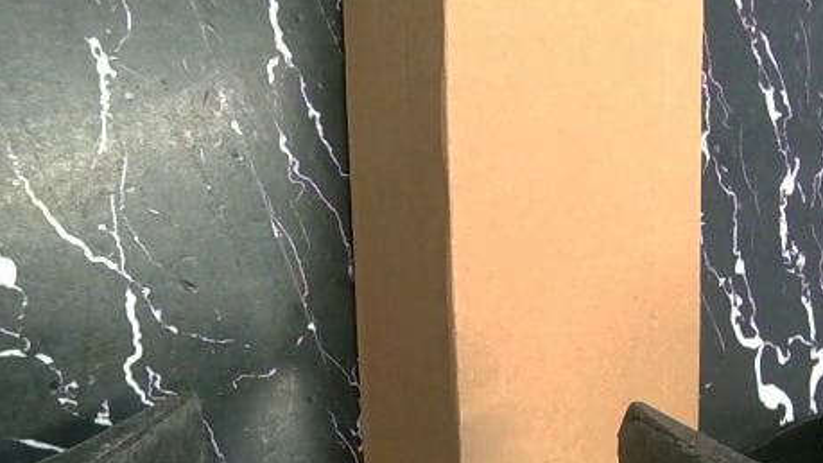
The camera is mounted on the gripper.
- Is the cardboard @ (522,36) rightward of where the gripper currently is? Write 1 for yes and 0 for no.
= 1
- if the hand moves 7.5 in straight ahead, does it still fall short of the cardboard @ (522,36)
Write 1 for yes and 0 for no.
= 0
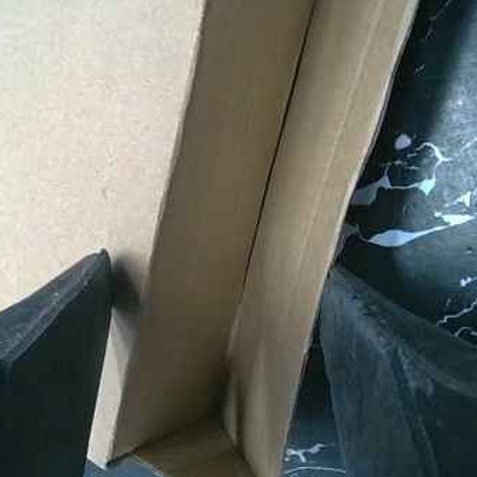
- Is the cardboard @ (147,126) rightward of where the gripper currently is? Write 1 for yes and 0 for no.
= 0
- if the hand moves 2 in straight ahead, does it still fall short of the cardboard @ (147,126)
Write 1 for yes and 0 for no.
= 0
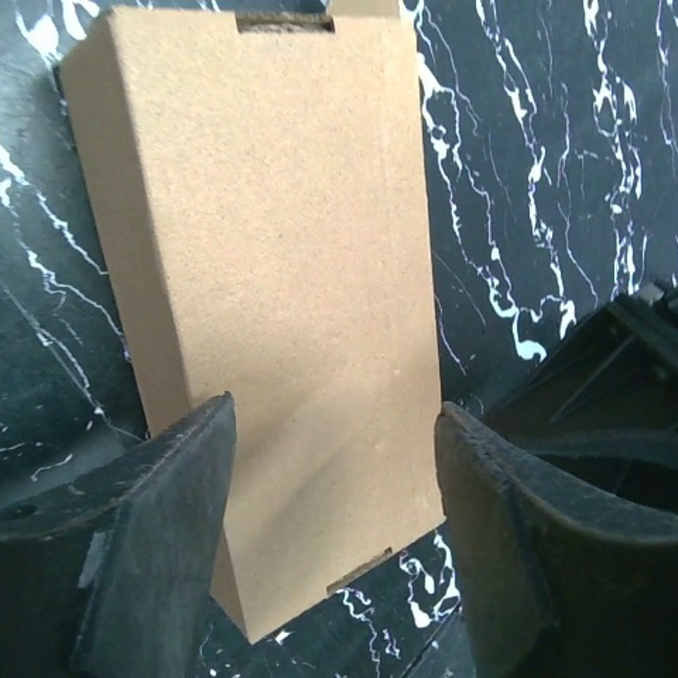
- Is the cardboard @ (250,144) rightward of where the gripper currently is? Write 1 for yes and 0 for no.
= 0
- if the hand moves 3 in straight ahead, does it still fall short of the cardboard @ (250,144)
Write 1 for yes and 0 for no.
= 0
